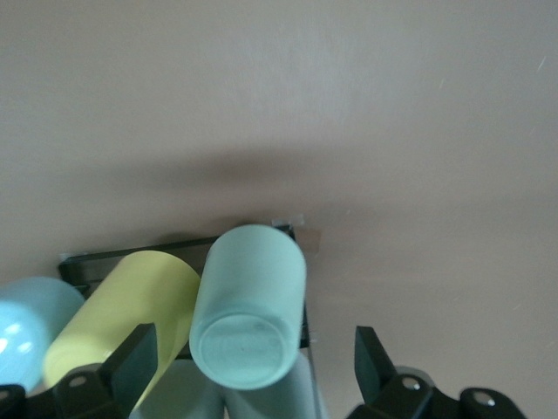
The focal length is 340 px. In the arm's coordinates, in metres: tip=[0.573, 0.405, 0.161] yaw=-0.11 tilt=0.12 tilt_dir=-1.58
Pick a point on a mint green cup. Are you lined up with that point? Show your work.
Mint green cup: pixel (248, 306)
Spot straight below the gripper: (259, 327)
Offset right in the picture ~ -0.005 m
Offset up in the picture ~ 0.010 m
Picture right, in the arm's axes = (cos(yaw), sin(yaw)) = (cos(-0.11), sin(-0.11)) = (0.994, -0.110)
Picture up, in the arm's axes = (-sin(yaw), cos(yaw)) = (0.110, 0.994)
Move = offset right * picture right + offset up * picture up = -0.005 * (0.994, -0.110) + 0.010 * (0.110, 0.994) = (-0.004, 0.010) m
Target = tip + move = (0.573, 0.405) + (-0.004, 0.010) = (0.569, 0.415) m
Distance to move = sqrt((-0.004)**2 + 0.010**2) = 0.011 m
Lined up (within 0.02 m)? 0.011 < 0.02, so yes
